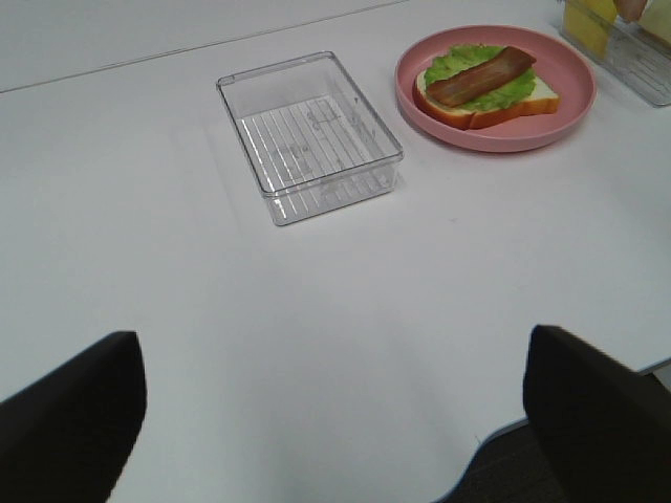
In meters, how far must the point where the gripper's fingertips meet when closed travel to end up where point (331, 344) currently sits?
0.279

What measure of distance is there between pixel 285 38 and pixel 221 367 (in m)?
0.468

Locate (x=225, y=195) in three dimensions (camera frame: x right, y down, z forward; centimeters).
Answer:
(-10.5, -3.2, 50.4)

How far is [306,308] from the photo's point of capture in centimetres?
41.6

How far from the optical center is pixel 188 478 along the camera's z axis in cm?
33.7

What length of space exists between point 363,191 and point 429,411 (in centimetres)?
20.7

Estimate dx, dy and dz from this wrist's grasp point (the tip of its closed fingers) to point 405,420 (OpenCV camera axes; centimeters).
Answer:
(4.9, 9.9, 23.4)

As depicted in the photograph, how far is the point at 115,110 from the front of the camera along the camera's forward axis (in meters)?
0.601

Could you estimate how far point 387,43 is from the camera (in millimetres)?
669

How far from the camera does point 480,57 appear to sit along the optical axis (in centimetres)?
58.9

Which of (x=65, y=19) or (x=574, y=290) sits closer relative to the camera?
(x=574, y=290)

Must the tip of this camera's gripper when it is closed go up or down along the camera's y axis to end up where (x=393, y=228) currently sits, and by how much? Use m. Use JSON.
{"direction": "up", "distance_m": 0.031}

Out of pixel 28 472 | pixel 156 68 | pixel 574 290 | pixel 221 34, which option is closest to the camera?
pixel 28 472

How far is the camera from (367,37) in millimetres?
683

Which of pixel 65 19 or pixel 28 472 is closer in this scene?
pixel 28 472

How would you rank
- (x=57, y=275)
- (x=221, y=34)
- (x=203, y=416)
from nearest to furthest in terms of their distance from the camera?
(x=203, y=416)
(x=57, y=275)
(x=221, y=34)

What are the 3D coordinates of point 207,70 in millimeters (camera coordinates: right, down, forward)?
(-157, -196, 646)

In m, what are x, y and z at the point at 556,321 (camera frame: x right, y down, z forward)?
(0.170, 0.071, 0.399)

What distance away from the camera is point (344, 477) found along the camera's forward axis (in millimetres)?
333

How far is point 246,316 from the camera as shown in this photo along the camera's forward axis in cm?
41.4

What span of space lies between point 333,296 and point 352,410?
96 millimetres

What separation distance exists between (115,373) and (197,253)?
363 mm

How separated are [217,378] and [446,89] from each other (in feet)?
1.204

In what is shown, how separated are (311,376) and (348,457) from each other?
62 millimetres

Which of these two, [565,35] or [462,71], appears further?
[565,35]

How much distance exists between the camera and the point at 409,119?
568mm

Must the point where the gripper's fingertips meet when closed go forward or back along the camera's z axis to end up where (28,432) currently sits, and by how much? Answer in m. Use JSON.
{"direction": "back", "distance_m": 0.043}
